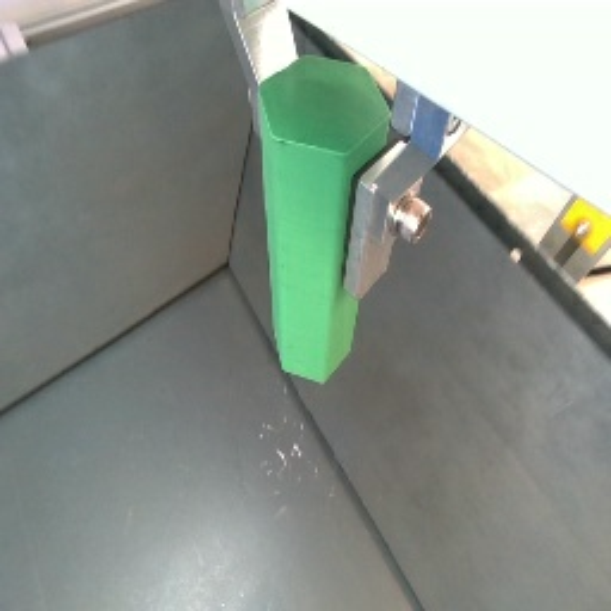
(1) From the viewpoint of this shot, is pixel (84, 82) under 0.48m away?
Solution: yes
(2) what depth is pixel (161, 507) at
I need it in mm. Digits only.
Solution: 331
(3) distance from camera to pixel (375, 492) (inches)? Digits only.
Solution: 12.8
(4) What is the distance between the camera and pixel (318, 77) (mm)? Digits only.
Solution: 127
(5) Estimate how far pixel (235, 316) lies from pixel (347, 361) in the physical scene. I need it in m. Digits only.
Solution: 0.138
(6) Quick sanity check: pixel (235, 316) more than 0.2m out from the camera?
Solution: yes
